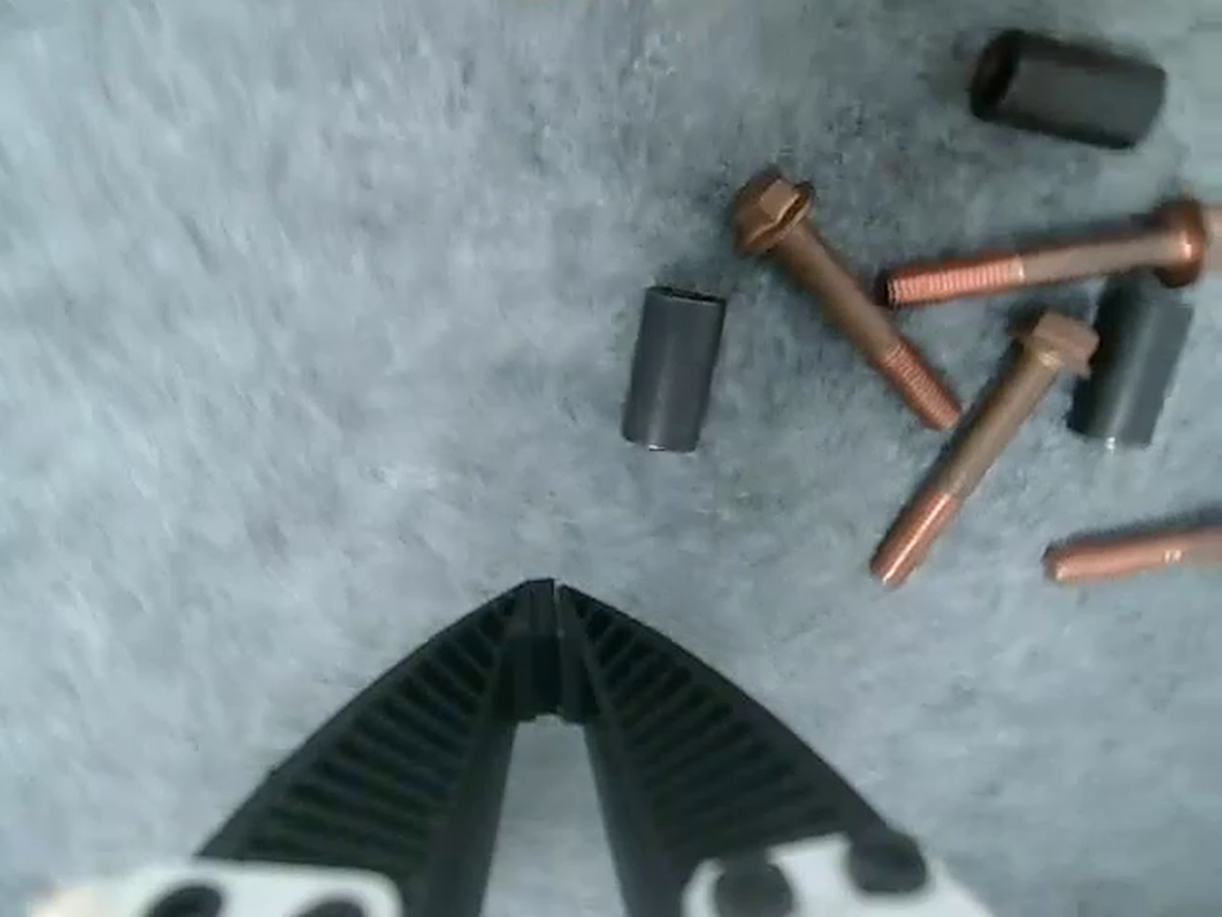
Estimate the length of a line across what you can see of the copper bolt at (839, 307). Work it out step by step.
Physical size: about 6.2 cm
Opposite edges: (751, 179), (901, 398)
Apparent size = sqrt((901 - 751)^2 + (398 - 179)^2) = 265 px
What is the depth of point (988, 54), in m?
0.185
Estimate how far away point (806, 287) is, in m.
0.192
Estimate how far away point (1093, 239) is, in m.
0.192
